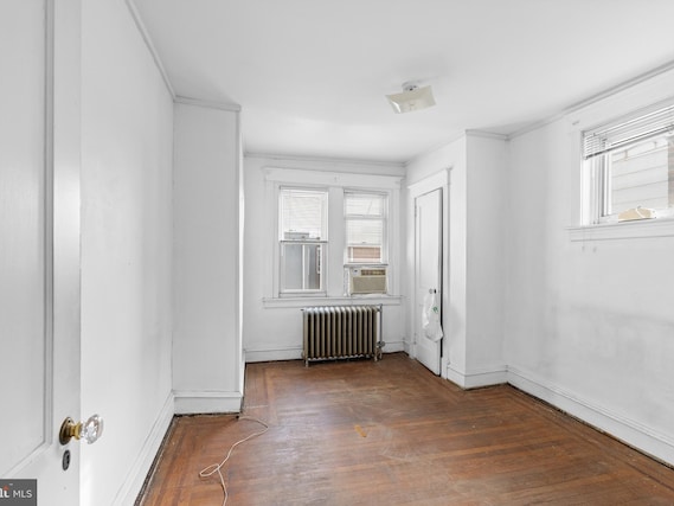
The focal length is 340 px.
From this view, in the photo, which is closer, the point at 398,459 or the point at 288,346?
the point at 398,459

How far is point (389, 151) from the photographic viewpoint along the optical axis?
423cm

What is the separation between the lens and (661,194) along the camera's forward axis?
2.44m

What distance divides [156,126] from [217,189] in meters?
0.69

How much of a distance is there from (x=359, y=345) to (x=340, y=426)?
1635 mm

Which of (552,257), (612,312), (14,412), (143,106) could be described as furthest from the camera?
(552,257)

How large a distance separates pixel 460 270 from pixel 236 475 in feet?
8.96

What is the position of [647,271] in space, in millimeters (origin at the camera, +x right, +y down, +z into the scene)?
(2174, 133, 2421)

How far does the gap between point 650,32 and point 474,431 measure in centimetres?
284

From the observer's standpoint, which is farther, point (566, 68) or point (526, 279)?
point (526, 279)

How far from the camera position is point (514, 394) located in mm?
3405

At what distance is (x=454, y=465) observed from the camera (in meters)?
2.27

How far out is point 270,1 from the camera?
5.74ft

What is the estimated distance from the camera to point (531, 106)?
296 cm

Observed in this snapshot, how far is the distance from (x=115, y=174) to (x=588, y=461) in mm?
3345

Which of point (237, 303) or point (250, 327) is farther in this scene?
point (250, 327)

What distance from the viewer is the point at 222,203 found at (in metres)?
2.89

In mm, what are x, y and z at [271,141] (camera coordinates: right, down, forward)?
(-733, -1248, 3831)

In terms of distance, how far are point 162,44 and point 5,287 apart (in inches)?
79.8

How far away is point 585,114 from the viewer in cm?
286

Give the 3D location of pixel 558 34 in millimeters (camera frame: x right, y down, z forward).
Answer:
(1280, -1261, 1992)

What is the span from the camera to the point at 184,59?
2.26m

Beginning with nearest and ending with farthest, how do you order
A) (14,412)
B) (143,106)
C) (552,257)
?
1. (14,412)
2. (143,106)
3. (552,257)
